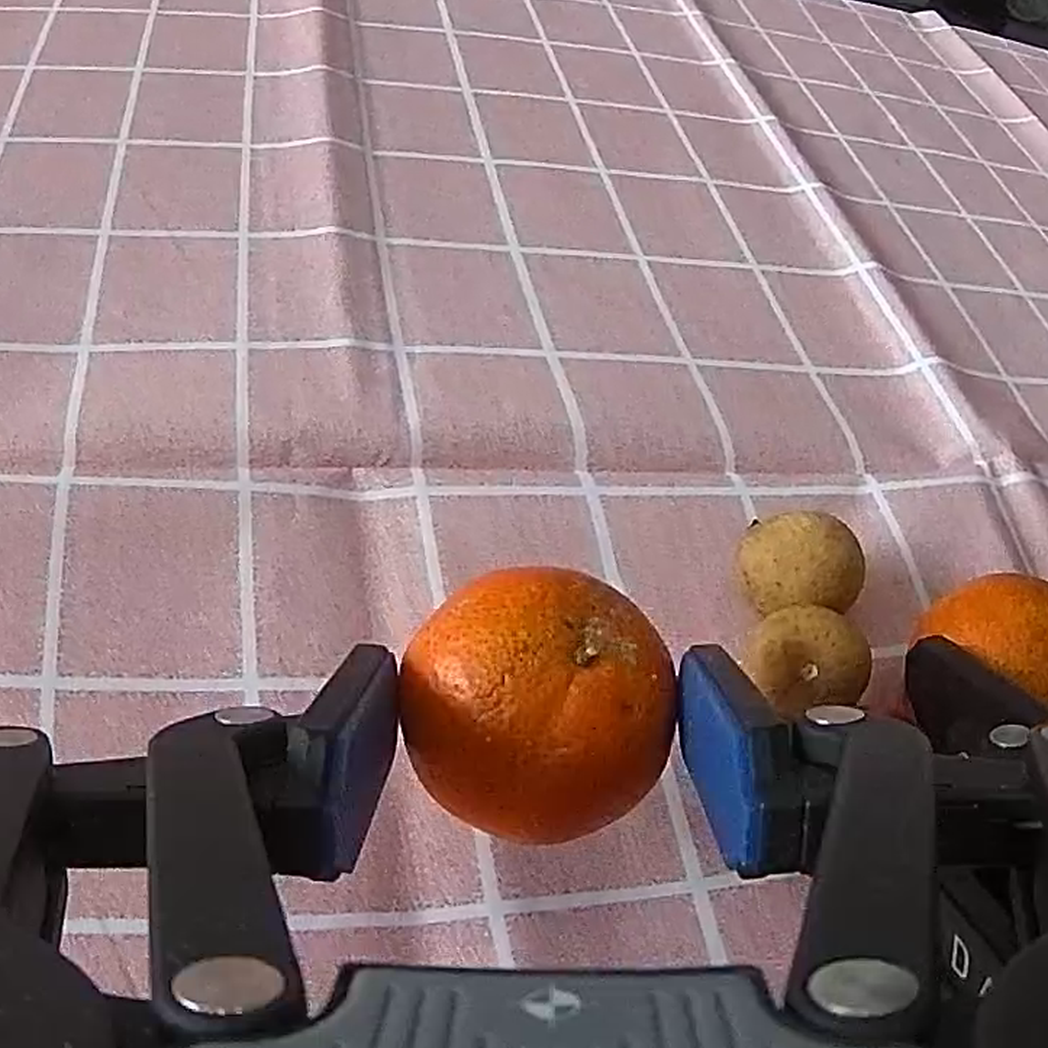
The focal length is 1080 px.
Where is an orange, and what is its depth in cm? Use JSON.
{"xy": [539, 712], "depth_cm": 13.5}
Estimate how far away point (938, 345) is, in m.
0.326
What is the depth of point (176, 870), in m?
0.073
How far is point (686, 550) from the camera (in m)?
0.244
